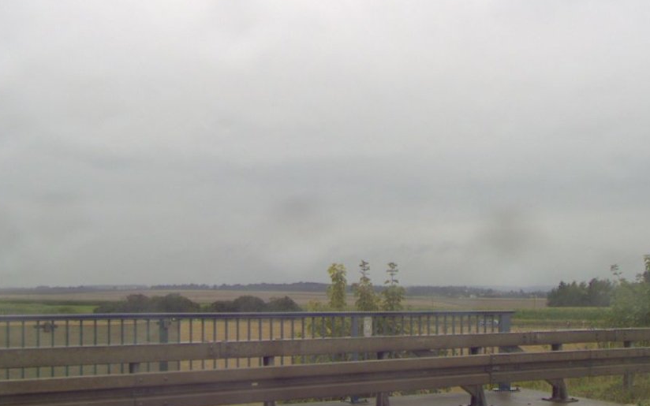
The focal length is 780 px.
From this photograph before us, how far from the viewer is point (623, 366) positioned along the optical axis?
9746 millimetres

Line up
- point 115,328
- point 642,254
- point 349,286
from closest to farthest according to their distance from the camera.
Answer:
point 115,328, point 349,286, point 642,254

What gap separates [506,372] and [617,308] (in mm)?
11726

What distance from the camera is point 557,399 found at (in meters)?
9.09

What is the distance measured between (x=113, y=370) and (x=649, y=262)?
49.0 feet

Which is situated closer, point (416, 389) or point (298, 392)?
point (298, 392)

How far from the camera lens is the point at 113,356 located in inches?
250

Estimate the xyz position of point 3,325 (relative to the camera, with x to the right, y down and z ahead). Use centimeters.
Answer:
(-288, 104, 670)

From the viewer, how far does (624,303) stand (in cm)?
1906

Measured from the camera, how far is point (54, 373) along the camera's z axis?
19.2 feet

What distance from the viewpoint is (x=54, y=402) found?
19.1 feet

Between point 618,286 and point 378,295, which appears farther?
point 618,286

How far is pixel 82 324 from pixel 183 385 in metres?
1.25

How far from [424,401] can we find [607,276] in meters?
12.9

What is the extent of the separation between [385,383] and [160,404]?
236 cm

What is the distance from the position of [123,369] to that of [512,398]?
490cm

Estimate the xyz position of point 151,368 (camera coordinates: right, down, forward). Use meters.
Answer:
(-1.68, 1.51, 7.23)

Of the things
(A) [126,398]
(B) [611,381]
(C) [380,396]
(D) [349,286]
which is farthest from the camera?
(D) [349,286]

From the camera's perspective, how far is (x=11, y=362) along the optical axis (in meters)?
5.86

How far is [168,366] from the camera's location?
7473mm

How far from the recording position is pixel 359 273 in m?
14.5

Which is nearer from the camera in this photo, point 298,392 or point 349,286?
point 298,392

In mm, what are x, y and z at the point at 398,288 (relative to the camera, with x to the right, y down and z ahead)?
(1315, 1485, 14093)
